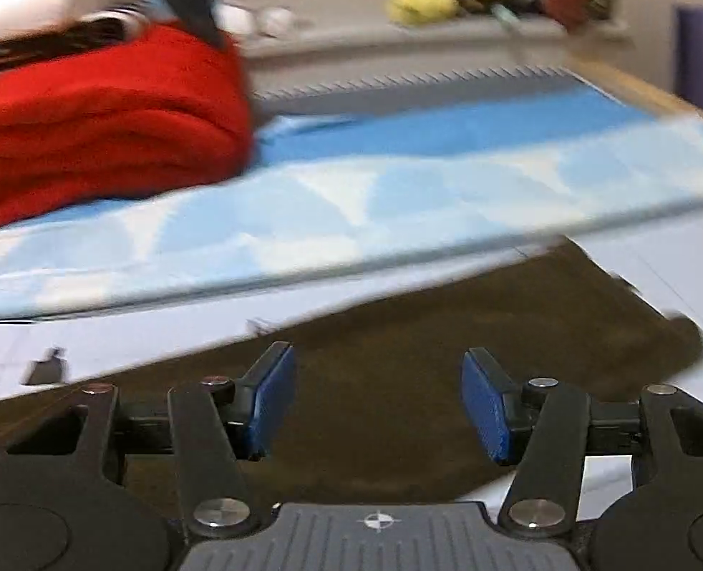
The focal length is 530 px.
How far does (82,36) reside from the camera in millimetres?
773

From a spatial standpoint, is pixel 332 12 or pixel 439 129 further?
pixel 332 12

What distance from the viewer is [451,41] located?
1.207 meters

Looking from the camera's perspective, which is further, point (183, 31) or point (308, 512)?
point (183, 31)

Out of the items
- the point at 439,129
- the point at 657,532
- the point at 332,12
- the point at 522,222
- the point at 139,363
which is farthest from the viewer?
the point at 332,12

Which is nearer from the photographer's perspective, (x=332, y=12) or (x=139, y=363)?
(x=139, y=363)

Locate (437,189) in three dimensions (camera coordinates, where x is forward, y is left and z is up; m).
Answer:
(0.754, -0.122, 0.137)

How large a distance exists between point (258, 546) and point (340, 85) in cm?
129.7

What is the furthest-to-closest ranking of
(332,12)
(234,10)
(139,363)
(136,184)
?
(332,12), (234,10), (136,184), (139,363)

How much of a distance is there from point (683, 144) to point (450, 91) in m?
0.561

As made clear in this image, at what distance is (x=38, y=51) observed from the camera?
0.766 m

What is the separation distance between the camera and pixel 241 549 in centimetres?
5.4

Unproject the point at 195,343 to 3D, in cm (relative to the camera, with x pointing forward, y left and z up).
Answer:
(54.0, 16.1, -6.1)

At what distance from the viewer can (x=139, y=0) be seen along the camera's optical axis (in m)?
0.864

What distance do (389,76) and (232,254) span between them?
0.791m

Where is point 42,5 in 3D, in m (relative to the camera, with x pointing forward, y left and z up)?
(0.709, 0.537, 0.458)

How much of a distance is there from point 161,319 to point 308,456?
27.3cm

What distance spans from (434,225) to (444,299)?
152 millimetres

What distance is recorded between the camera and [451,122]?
98.3 centimetres

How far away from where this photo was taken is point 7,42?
29.29 inches

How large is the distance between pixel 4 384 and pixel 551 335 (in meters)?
0.574

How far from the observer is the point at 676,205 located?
0.632 metres

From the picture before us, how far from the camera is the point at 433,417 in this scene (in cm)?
41.4
